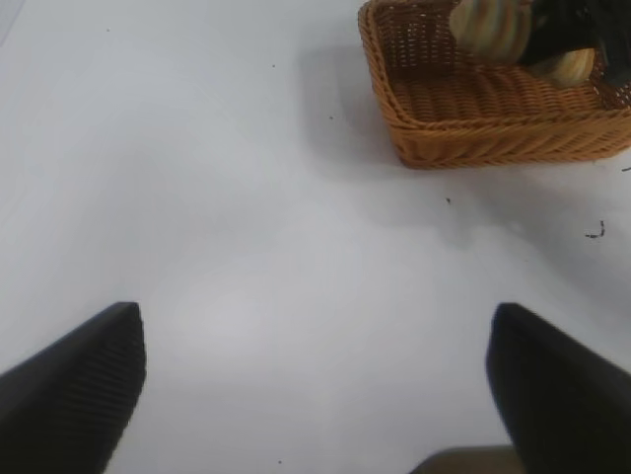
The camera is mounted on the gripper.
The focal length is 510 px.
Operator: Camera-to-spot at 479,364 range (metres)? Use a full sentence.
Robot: From the lens, the spot at 479,364 is about 0.334 metres away.
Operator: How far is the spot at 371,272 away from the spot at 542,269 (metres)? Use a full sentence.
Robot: The spot at 371,272 and the spot at 542,269 sit about 0.138 metres from each other.
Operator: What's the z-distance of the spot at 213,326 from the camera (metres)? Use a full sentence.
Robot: Measured from the camera, the spot at 213,326 is 0.389 metres away.
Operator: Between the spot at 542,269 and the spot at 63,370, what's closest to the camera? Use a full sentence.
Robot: When the spot at 542,269 and the spot at 63,370 are compared by distance to the camera, the closer is the spot at 63,370.
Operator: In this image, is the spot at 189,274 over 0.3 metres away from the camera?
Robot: yes
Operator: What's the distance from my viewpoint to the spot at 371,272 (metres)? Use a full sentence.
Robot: The range from the camera to the spot at 371,272 is 0.414 metres.
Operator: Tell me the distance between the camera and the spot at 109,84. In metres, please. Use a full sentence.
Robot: The depth at the spot at 109,84 is 0.563 metres.
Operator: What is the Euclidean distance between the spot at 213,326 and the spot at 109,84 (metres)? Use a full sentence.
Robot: The actual distance between the spot at 213,326 and the spot at 109,84 is close to 0.326 metres.
